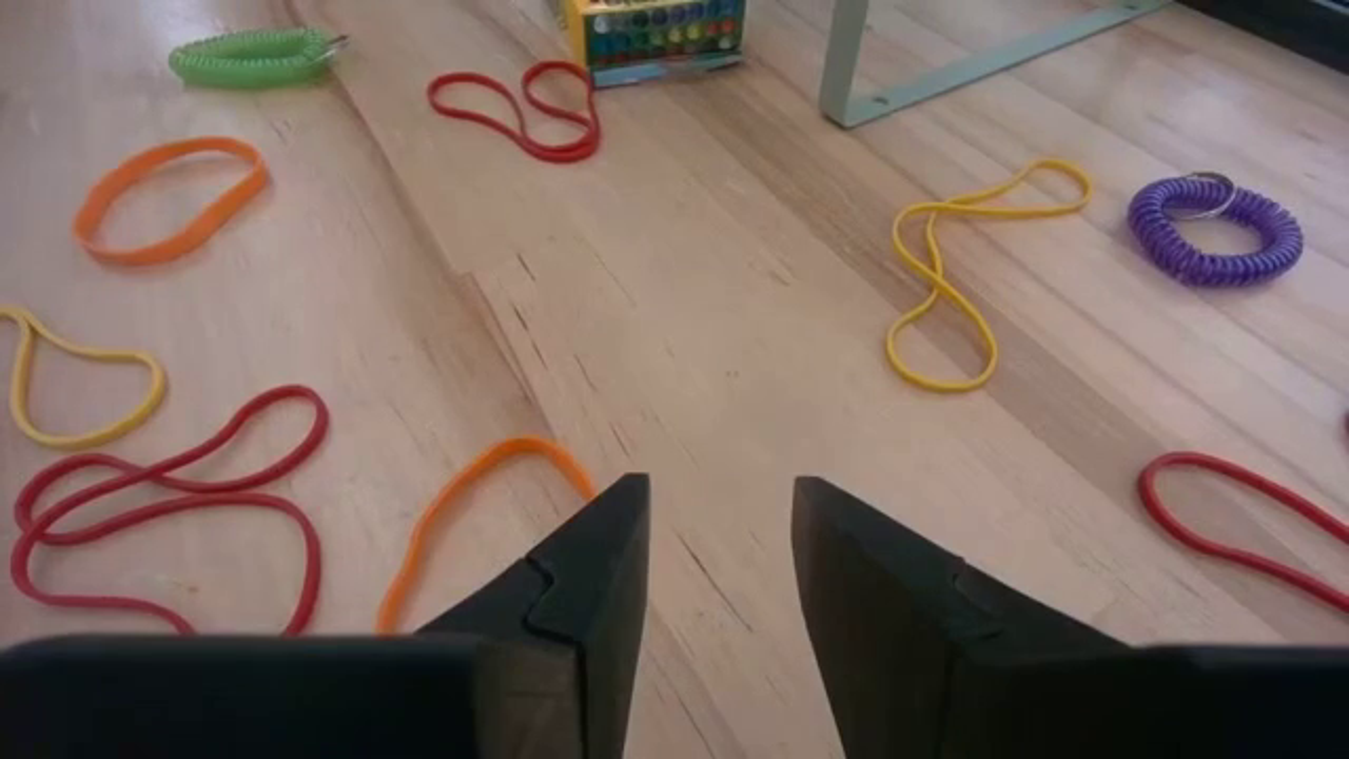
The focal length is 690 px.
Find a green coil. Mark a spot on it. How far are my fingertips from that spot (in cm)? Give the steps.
Where the fingertips would meet: at (734, 500), depth ≈ 10.9 cm
Green coil: at (251, 55), depth ≈ 29.5 cm
Forward = object depth - fingertip depth = 29.5 - 10.9 = 18.6 cm
Right of the fingertips ≈ -19.2 cm
Down from the fingertips ≈ -16.2 cm
Straight-line distance = √(forward² + right² + down²) = √(18.6² + (-19.2)² + (-16.2)²) = 31.3 cm
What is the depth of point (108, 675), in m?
0.03
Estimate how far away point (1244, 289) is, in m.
0.22
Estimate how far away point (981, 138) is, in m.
0.27
